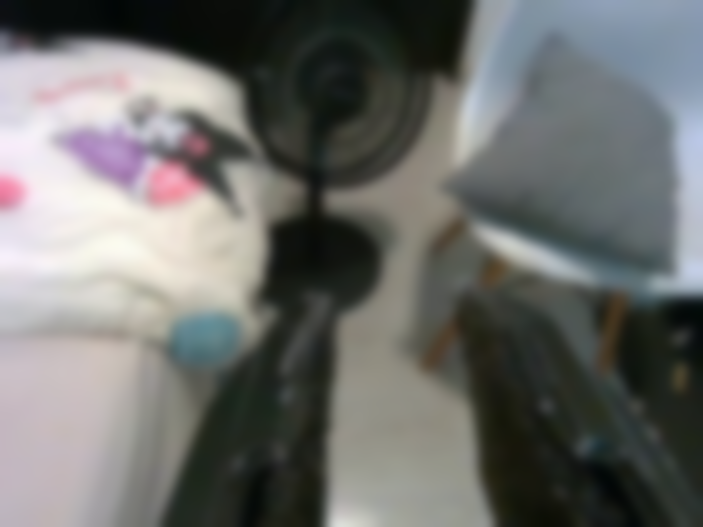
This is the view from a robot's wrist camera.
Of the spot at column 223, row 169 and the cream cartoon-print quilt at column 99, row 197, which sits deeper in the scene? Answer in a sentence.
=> The spot at column 223, row 169 is more distant.
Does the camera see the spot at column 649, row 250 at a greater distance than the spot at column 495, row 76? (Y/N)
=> N.
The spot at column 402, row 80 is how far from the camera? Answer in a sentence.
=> That's 80.1 centimetres.
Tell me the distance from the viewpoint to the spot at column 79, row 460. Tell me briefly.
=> About 37.8 centimetres.
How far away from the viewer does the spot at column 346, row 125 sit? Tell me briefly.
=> Roughly 81.4 centimetres.
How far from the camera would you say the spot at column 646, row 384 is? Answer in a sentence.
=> The spot at column 646, row 384 sits about 95.0 centimetres away.
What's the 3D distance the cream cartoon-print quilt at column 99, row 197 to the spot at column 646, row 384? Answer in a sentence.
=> My estimate is 105.9 centimetres.
